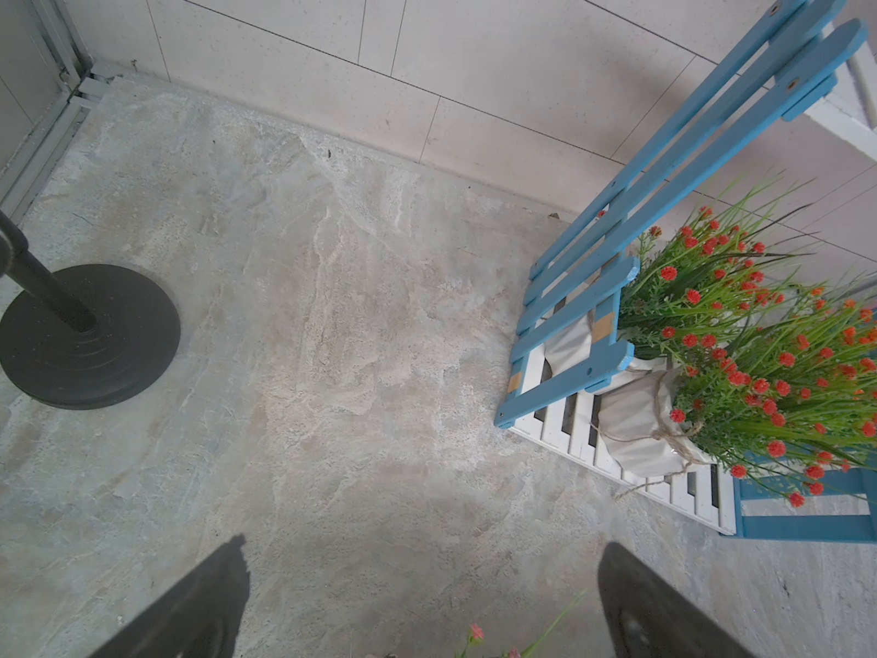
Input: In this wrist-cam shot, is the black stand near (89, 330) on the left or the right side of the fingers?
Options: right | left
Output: left
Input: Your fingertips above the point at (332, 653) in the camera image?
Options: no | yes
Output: yes
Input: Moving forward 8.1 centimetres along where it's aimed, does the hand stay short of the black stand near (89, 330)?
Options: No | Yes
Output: Yes
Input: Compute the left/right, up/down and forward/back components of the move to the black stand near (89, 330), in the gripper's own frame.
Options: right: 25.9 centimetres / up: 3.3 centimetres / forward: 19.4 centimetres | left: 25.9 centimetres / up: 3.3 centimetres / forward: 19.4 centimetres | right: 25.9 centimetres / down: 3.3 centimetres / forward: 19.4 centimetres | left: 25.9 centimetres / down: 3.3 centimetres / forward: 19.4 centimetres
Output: left: 25.9 centimetres / down: 3.3 centimetres / forward: 19.4 centimetres
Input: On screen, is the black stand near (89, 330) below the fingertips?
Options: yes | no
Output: no
